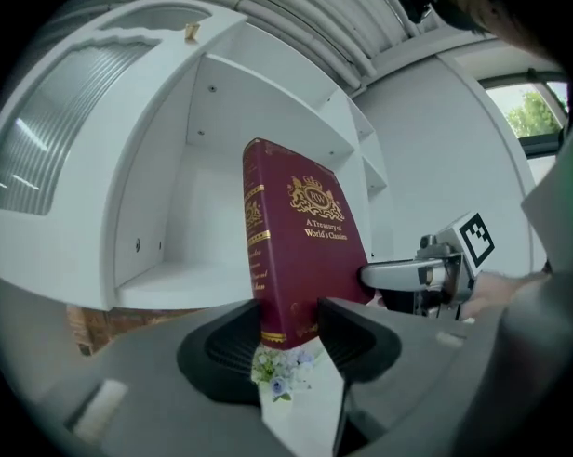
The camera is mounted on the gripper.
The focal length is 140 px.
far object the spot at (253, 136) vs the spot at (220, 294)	The spot at (253, 136)
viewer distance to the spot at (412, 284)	11.0 centimetres
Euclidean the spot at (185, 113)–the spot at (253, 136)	15.6 centimetres
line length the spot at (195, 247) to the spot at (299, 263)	28.3 centimetres
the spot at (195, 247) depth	28.7 centimetres
